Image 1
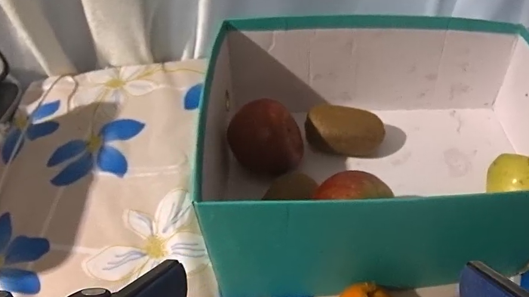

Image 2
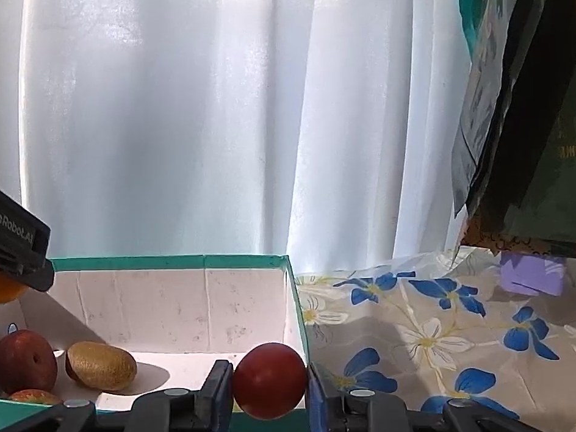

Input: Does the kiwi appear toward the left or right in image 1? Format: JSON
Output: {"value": "right"}
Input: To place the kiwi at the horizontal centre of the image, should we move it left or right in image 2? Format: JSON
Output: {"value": "right"}
